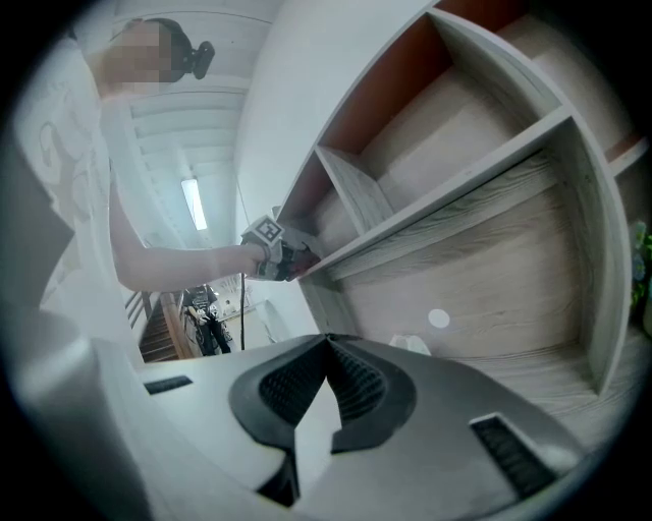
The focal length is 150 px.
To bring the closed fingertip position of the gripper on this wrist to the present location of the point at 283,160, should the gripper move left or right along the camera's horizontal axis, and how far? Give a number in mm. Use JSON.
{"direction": "left", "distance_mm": 202}

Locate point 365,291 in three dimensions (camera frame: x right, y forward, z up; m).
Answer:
(0.119, 0.453, -0.105)

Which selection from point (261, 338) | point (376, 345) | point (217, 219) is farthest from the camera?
point (217, 219)

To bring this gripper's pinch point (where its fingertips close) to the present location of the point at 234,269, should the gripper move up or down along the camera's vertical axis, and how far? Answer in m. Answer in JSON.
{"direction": "up", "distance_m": 0.026}

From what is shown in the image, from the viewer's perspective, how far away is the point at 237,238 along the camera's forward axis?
2442mm

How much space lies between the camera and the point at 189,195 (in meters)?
1.553

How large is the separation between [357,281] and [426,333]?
0.243 metres

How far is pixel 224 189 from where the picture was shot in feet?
6.914

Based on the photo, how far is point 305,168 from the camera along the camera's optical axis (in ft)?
1.075

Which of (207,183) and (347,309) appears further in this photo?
(207,183)

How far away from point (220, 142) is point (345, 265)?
216.5 centimetres

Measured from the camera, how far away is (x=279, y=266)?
1.275 ft

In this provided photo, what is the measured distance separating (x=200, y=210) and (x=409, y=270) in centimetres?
269.2

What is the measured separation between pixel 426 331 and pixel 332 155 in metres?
0.465

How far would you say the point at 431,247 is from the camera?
0.902 ft

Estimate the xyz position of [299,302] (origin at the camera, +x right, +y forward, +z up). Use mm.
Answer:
(-173, 949, -292)

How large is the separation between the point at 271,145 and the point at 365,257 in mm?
834

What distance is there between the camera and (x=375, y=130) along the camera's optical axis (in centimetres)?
27.7

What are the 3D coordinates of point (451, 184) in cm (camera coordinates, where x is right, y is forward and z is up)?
(13.4, 12.8, 7.7)

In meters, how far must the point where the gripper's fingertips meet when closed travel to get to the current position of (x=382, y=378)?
0.060

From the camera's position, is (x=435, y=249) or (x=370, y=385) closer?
(x=370, y=385)

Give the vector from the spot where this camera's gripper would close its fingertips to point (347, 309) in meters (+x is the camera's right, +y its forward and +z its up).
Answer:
(0.087, 0.433, -0.140)

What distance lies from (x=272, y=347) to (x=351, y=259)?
383 mm

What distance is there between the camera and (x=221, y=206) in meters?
2.399

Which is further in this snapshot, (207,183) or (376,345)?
(207,183)

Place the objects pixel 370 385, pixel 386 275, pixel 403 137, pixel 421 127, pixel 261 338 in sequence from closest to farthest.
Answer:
1. pixel 370 385
2. pixel 421 127
3. pixel 403 137
4. pixel 386 275
5. pixel 261 338

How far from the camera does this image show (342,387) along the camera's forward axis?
82 mm
